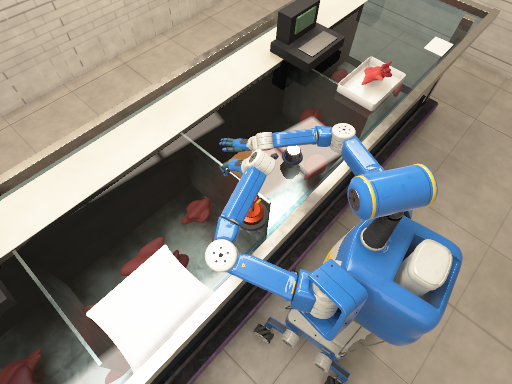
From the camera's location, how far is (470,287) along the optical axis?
2276mm

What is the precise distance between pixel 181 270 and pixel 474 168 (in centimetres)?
267.0

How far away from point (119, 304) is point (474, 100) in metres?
3.60

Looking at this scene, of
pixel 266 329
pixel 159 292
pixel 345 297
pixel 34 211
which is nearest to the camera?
pixel 345 297

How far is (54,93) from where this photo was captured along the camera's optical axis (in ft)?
10.40

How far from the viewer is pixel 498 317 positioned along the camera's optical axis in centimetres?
217.4

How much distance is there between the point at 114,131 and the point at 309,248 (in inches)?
55.27

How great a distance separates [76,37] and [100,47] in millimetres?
257

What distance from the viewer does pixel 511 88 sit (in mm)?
3400

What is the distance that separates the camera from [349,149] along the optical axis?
129.2cm

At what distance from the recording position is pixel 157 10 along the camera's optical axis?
139.25 inches

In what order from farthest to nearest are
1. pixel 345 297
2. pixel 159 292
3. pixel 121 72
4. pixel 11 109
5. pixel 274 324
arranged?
pixel 121 72 → pixel 11 109 → pixel 274 324 → pixel 159 292 → pixel 345 297

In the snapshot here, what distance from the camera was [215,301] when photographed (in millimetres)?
1238

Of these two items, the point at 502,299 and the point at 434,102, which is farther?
the point at 434,102

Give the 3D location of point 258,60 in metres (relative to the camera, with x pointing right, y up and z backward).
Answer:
(0.015, 0.815, -2.071)

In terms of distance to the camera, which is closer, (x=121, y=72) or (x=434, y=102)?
(x=434, y=102)

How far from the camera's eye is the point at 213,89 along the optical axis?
1918 mm

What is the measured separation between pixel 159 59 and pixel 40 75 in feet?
3.61

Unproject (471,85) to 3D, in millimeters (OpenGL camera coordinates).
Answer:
(2197, 1086, -3407)

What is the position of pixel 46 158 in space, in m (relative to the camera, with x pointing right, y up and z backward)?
(-0.993, 0.159, -1.584)

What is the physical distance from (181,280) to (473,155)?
109.83 inches

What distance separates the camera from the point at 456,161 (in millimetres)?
2866

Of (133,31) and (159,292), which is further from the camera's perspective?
(133,31)
